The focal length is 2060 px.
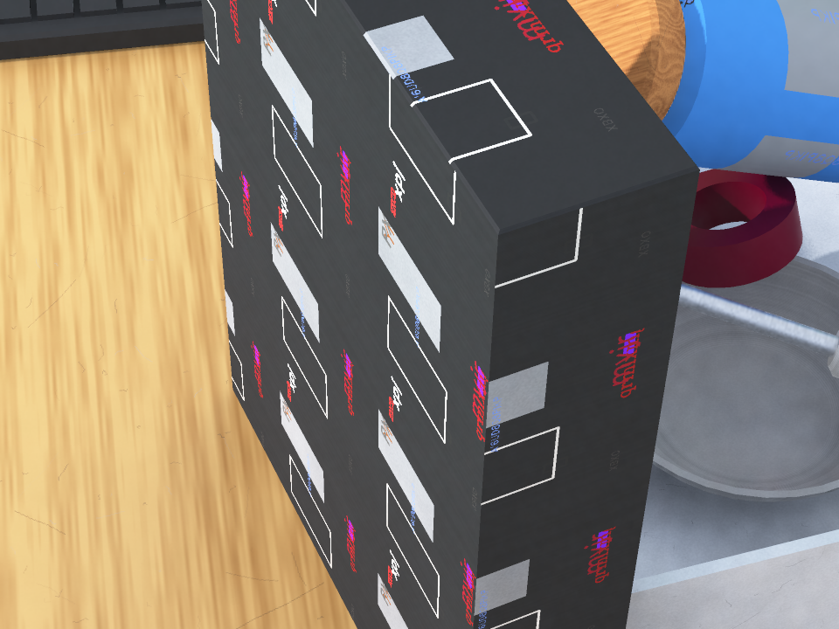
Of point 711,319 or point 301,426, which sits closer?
point 301,426

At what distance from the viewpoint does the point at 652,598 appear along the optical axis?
650 mm

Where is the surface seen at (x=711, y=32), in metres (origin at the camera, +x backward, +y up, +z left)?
(-0.713, 0.097, -0.101)

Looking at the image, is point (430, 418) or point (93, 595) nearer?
point (430, 418)

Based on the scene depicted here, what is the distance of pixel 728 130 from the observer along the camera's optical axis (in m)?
0.730

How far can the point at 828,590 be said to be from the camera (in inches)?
26.75

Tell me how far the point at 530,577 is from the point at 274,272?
0.150 metres

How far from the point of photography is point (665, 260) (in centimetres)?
50.0

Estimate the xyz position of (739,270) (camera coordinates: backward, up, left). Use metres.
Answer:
(-0.770, 0.016, -0.119)

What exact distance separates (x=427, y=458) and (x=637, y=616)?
4.70 inches

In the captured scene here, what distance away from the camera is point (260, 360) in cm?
73.2

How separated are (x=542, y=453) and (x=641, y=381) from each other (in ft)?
0.105

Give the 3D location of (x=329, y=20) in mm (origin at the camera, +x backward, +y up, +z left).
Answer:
(-532, 76, 23)

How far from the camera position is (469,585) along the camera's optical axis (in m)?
0.574

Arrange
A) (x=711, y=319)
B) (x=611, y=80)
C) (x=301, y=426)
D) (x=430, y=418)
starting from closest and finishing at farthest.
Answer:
(x=611, y=80)
(x=430, y=418)
(x=301, y=426)
(x=711, y=319)

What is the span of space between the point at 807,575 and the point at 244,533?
20.6 cm

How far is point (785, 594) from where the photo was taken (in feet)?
2.208

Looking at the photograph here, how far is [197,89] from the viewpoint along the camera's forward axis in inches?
35.76

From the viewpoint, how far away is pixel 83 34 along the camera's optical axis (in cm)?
91.4

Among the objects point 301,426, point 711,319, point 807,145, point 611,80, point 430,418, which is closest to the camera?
point 611,80

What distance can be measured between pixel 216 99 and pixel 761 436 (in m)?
0.248
